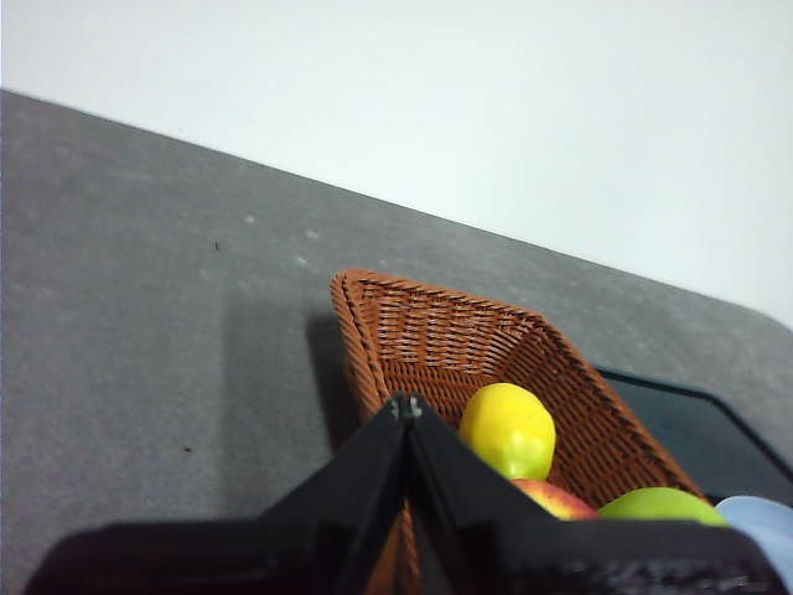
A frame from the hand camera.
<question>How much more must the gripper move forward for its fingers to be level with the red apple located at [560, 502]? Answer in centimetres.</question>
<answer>7.8 centimetres.</answer>
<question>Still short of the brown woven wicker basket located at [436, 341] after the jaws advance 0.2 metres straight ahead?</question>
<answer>Yep.</answer>
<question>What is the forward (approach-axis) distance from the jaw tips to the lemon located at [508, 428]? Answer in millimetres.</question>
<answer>149 millimetres.</answer>
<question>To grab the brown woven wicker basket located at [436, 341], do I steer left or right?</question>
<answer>Right.</answer>
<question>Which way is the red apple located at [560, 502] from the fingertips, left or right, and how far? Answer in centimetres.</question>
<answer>Right: 6.5 centimetres.</answer>
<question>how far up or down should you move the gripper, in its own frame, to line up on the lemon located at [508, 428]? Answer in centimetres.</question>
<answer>Down: 10.3 centimetres.</answer>
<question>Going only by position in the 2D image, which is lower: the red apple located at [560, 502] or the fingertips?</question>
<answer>The red apple located at [560, 502].</answer>
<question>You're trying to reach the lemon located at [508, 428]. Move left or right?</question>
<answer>Right.</answer>
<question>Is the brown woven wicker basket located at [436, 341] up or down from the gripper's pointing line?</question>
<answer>Down.</answer>
